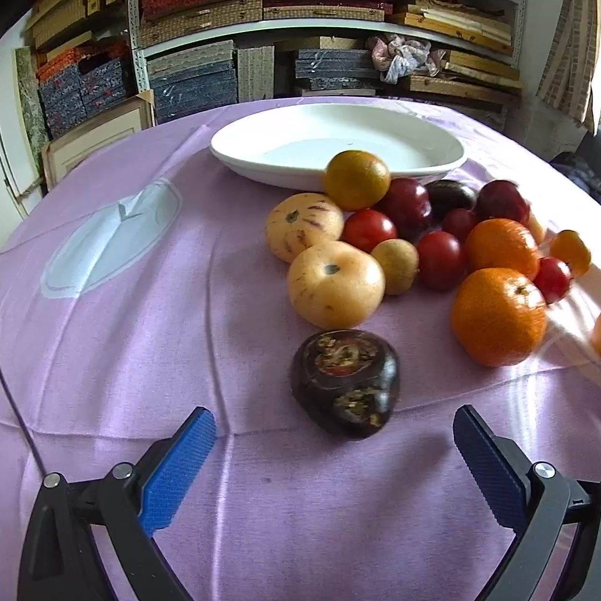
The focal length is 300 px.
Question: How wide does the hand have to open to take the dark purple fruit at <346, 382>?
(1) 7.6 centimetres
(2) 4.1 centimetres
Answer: 2

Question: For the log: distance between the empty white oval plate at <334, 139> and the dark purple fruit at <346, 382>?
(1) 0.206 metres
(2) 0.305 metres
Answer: 2

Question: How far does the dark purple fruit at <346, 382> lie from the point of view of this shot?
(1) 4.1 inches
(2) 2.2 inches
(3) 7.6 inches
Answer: 1

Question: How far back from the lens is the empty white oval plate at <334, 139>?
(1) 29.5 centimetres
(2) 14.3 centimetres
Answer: 1

